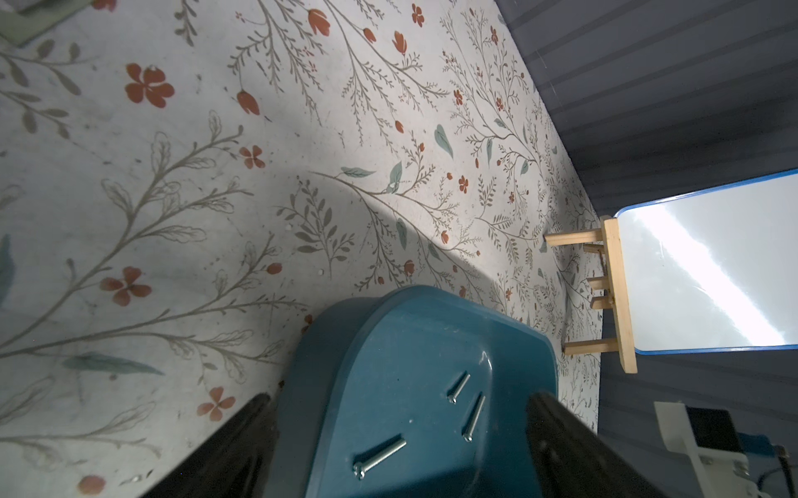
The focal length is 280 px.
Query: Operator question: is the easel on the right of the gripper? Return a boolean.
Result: True
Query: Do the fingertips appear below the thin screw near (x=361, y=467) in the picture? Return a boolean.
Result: False.
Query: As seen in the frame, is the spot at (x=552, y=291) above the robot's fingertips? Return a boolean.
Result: True.
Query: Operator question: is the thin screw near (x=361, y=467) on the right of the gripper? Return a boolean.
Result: False
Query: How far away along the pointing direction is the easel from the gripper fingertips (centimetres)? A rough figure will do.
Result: Roughly 26cm.
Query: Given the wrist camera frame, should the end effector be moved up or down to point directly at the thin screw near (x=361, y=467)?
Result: Down.
